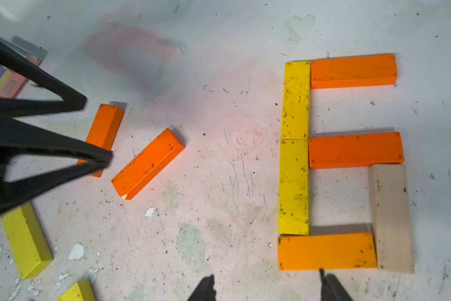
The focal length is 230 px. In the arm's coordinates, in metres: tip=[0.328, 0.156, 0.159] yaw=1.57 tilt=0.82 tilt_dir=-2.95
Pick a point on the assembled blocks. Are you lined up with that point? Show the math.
Assembled blocks: at (294, 152)
Spot straight below the gripper: (291, 259)
Gap right in the image ≈ 0.009 m
Gap up in the image ≈ 0.097 m
Image right, in the arm's axes = (cos(yaw), sin(yaw)) = (cos(1.57), sin(1.57)) = (0.001, 1.000)
Image up, in the arm's axes = (-sin(yaw), cos(yaw)) = (-1.000, 0.001)
Move = gap right × image right + gap up × image up = 0.009 × (0.001, 1.000) + 0.097 × (-1.000, 0.001) = (-0.097, 0.009) m
Goal = tip + move = (0.328, 0.156) + (-0.097, 0.009) = (0.231, 0.165) m
Length of the move = √((-0.097)² + 0.009²) = 0.097 m
Lined up (within 0.02 m)? 0.097 ≥ 0.02, so no
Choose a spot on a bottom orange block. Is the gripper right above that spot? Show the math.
Bottom orange block: at (326, 253)
Spot straight below the gripper: (291, 259)
Gap right in the image ≈ 0.032 m
Gap up in the image ≈ 0.006 m
Image right, in the arm's axes = (cos(yaw), sin(yaw)) = (cos(1.57), sin(1.57)) = (0.001, 1.000)
Image up, in the arm's axes = (-sin(yaw), cos(yaw)) = (-1.000, 0.001)
Move = gap right × image right + gap up × image up = 0.032 × (0.001, 1.000) + 0.006 × (-1.000, 0.001) = (-0.006, 0.032) m
Goal = tip + move = (0.328, 0.156) + (-0.006, 0.032) = (0.322, 0.188) m
Length of the move = √((-0.006)² + 0.032²) = 0.033 m
Lined up (within 0.02 m)? 0.033 ≥ 0.02, so no
